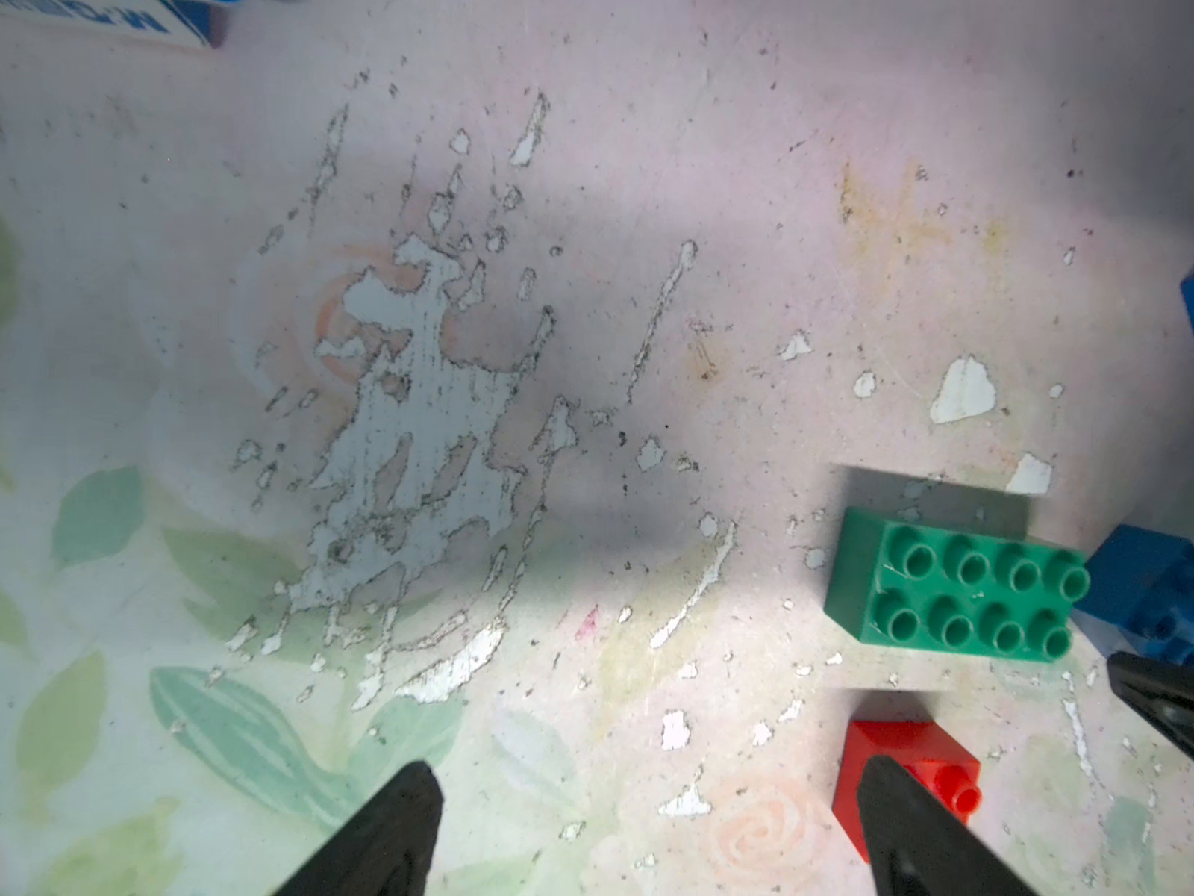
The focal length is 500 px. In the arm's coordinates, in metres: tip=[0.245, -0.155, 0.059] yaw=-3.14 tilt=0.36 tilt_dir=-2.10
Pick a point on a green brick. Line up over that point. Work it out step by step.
Green brick: pixel (924, 589)
Where the gripper would land: (617, 643)
Offset right in the picture ~ 0.079 m
Offset up in the picture ~ 0.017 m
Picture right, in the arm's axes = (cos(yaw), sin(yaw)) = (cos(-3.14), sin(-3.14)) = (-1.000, -0.002)
Picture up, in the arm's axes = (-sin(yaw), cos(yaw)) = (0.002, -1.000)
Move = offset right * picture right + offset up * picture up = 0.079 * (-1.000, -0.002) + 0.017 * (0.002, -1.000) = (-0.079, -0.017) m
New position = tip + move = (0.245, -0.155) + (-0.079, -0.017) = (0.166, -0.172) m
Length of the move = sqrt((-0.079)**2 + (-0.017)**2) = 0.081 m
Lined up before the move (within 0.02 m)? 0.081 >= 0.02, so no
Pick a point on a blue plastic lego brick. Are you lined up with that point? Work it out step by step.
Blue plastic lego brick: pixel (1158, 605)
Where the gripper would land: (617, 643)
Offset right in the picture ~ 0.156 m
Offset up in the picture ~ 0.009 m
Picture right, in the arm's axes = (cos(yaw), sin(yaw)) = (cos(-3.14), sin(-3.14)) = (-1.000, -0.002)
Picture up, in the arm's axes = (-sin(yaw), cos(yaw)) = (0.002, -1.000)
Move = offset right * picture right + offset up * picture up = 0.156 * (-1.000, -0.002) + 0.009 * (0.002, -1.000) = (-0.156, -0.009) m
New position = tip + move = (0.245, -0.155) + (-0.156, -0.009) = (0.089, -0.164) m
Length of the move = sqrt((-0.156)**2 + (-0.009)**2) = 0.156 m
Lined up (within 0.02 m)? 0.156 >= 0.02, so no
